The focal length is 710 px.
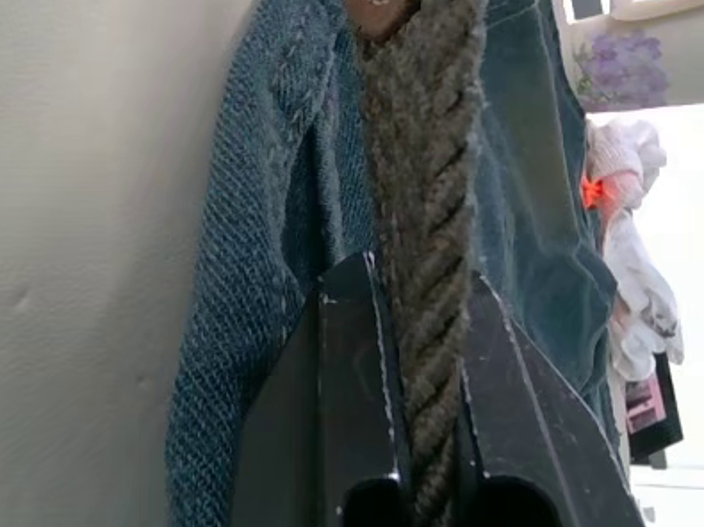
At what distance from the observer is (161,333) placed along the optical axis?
0.293 ft

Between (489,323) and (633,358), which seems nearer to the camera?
(489,323)

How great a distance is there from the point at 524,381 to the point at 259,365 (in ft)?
0.12

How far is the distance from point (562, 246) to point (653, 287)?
0.35 meters

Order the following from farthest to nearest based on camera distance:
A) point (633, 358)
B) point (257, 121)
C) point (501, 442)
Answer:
point (633, 358) → point (257, 121) → point (501, 442)

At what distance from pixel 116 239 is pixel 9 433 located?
26 mm

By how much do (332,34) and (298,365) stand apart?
7.8 cm

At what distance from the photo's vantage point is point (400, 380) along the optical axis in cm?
6.6

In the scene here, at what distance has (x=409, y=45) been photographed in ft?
0.21

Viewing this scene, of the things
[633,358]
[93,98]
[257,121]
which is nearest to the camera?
[93,98]

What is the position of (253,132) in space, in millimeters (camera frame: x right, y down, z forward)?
(-15, -20, 106)

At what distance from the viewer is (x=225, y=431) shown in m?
0.09

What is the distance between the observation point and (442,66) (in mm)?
61

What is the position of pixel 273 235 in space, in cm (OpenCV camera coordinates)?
(-1.2, -0.4, 10.2)

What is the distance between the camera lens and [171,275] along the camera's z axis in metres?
0.09

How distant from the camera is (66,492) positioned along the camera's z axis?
77 mm

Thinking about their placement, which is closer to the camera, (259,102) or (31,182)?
(31,182)

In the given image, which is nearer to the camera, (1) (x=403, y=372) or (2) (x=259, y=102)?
(1) (x=403, y=372)

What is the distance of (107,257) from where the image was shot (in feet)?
0.28

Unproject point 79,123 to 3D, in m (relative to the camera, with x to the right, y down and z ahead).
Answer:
(-0.033, -0.017, 0.083)

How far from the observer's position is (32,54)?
0.08m
